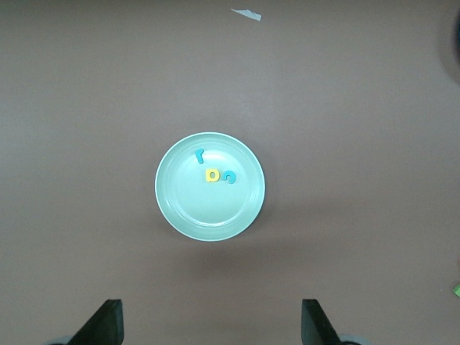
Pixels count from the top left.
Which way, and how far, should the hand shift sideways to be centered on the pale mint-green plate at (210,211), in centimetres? left by 3.2
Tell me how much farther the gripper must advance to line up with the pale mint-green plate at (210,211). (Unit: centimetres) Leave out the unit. 40.5
